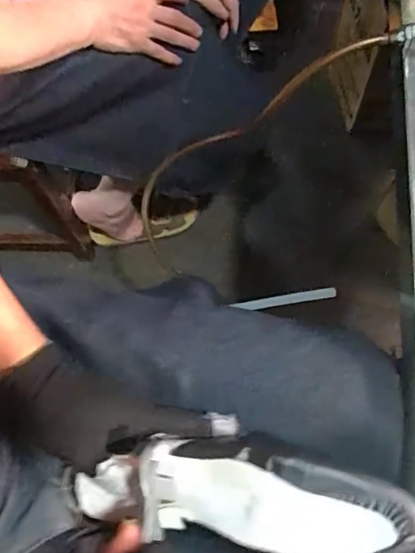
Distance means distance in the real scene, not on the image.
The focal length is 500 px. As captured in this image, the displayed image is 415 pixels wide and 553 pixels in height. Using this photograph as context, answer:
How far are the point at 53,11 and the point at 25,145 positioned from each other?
22.1 cm

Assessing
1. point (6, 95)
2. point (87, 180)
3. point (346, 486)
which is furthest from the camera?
point (87, 180)

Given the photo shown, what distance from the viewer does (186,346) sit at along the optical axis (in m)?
0.430

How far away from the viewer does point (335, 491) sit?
0.336 meters

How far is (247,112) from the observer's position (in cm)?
82.9

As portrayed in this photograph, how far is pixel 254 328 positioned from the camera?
435 millimetres

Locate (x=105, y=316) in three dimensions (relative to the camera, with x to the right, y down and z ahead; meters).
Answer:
(-0.087, 0.038, 0.453)

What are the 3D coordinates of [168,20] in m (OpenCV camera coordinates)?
(-0.048, -0.349, 0.734)

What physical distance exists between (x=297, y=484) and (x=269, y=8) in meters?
1.258

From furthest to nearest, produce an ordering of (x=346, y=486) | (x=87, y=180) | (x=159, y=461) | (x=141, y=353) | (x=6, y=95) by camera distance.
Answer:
(x=87, y=180) > (x=6, y=95) > (x=141, y=353) > (x=159, y=461) > (x=346, y=486)

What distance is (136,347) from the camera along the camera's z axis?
0.430 m

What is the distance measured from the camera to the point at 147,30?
731 millimetres

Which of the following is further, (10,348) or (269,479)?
(10,348)

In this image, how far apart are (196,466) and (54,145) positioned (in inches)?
24.68

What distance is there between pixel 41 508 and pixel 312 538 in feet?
0.701

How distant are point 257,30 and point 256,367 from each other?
1.147 metres

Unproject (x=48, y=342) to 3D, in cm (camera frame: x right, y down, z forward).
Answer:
(-12.5, 5.6, 41.5)

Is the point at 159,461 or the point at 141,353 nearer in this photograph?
the point at 159,461

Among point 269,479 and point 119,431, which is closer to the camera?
point 269,479

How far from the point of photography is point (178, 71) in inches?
30.55

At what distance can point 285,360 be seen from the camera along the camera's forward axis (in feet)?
1.377

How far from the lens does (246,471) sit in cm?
35.0

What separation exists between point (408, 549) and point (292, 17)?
1317 millimetres
